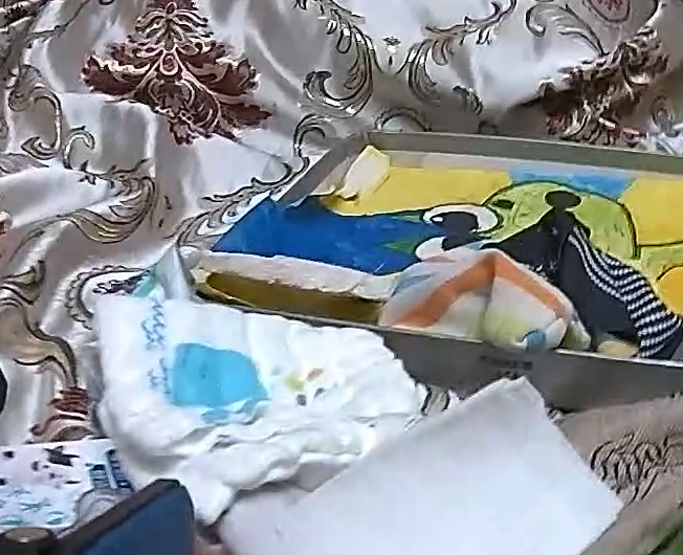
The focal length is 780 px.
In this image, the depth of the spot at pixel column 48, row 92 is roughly 64.2 centimetres.
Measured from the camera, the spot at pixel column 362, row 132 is 61.1 centimetres away.
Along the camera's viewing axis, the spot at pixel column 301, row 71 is 65.2 centimetres out.
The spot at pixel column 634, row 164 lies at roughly 57.1 centimetres from the camera.
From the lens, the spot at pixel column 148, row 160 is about 57.8 centimetres away.
